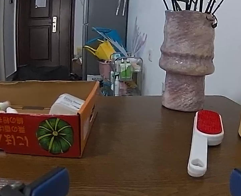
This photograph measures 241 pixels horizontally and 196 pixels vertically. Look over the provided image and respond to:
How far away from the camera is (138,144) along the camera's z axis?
0.428m

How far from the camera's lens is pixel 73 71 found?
4.589 metres

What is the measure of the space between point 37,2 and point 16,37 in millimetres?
803

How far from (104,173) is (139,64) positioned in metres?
1.882

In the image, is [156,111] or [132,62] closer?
[156,111]

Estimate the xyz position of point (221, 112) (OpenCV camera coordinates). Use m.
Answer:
(0.257, 0.036, 0.597)

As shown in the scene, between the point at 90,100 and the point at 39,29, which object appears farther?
the point at 39,29

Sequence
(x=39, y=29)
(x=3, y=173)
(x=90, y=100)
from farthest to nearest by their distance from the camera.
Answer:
(x=39, y=29) → (x=90, y=100) → (x=3, y=173)

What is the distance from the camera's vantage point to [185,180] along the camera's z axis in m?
0.323

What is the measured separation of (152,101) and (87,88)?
195 mm

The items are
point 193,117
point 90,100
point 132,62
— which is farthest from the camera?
point 132,62

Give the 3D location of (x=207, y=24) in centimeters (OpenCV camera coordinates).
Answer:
(19.9, -17.4, 53.6)

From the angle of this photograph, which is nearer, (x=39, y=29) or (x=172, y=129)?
(x=172, y=129)

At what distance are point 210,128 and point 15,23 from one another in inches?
195.40

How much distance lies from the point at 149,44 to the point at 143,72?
29.1 centimetres

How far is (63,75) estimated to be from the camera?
1799mm

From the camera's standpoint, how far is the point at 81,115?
36.5cm

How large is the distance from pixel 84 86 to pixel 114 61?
5.664 ft

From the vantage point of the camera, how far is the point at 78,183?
31.4 centimetres

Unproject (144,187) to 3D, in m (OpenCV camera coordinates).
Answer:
(0.030, 0.116, 0.307)

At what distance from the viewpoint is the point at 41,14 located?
15.044 ft

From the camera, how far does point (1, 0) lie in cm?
373.4

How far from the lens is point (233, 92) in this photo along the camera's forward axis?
840 millimetres
